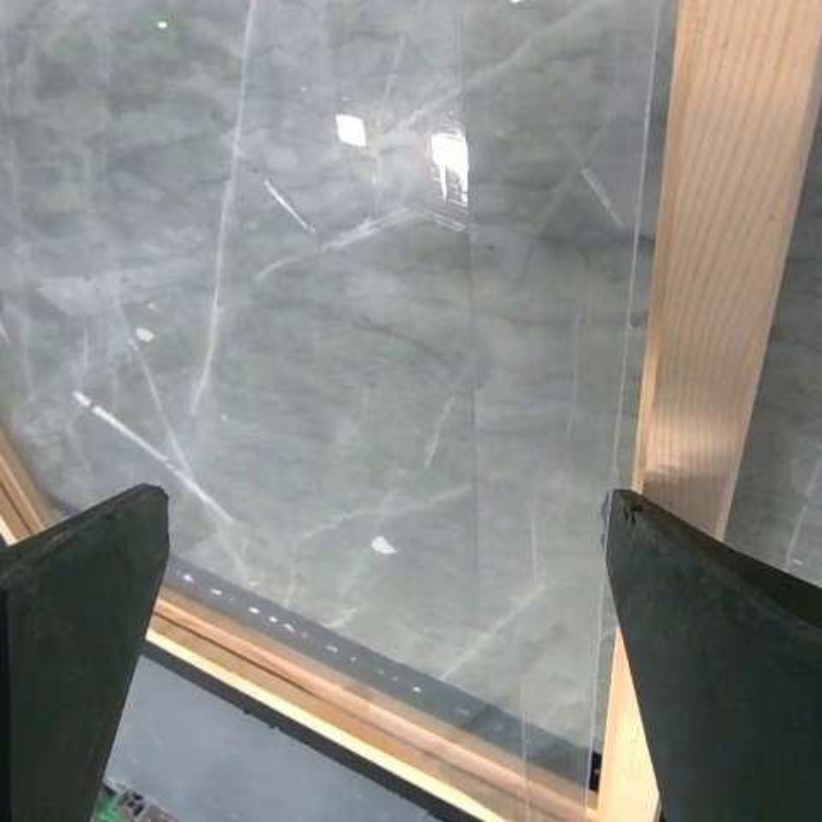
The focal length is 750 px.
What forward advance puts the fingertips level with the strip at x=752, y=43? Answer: About 1.9 cm.
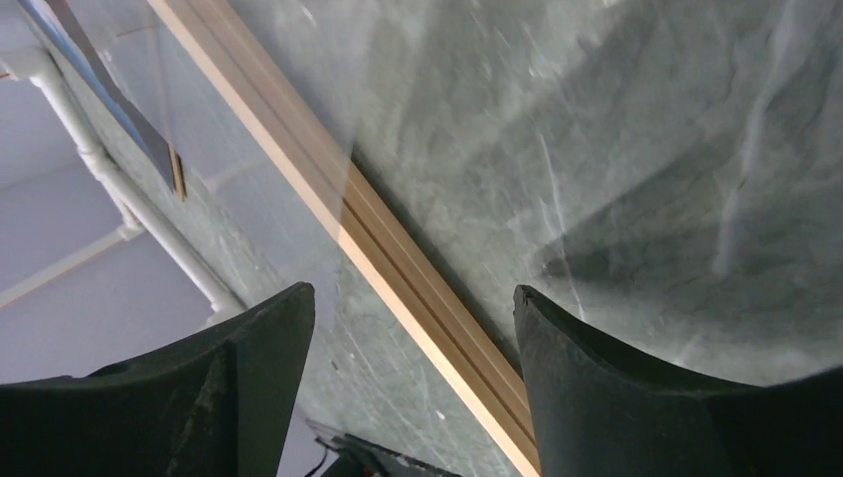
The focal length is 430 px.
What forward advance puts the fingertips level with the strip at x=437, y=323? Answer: About 1.3 cm.
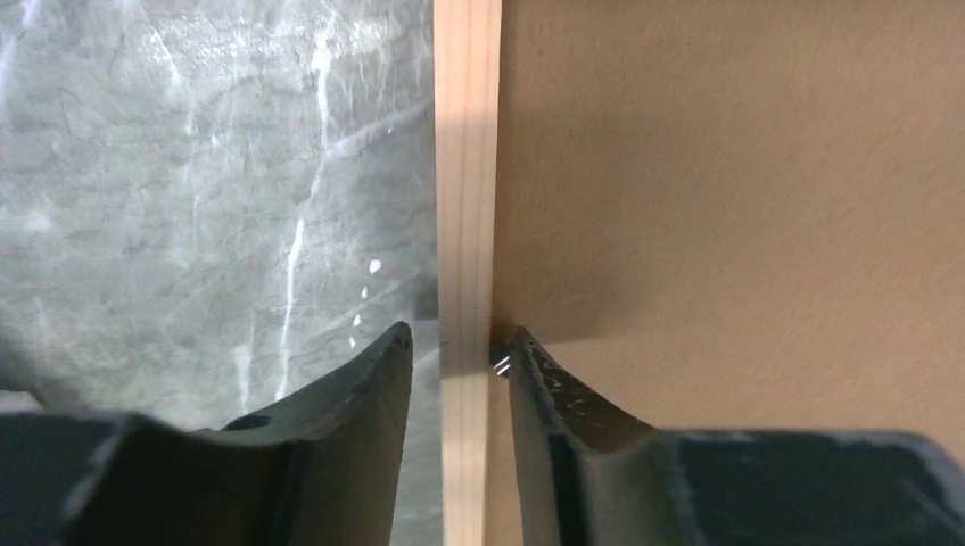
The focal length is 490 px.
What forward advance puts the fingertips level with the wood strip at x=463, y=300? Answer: About 0.7 cm.
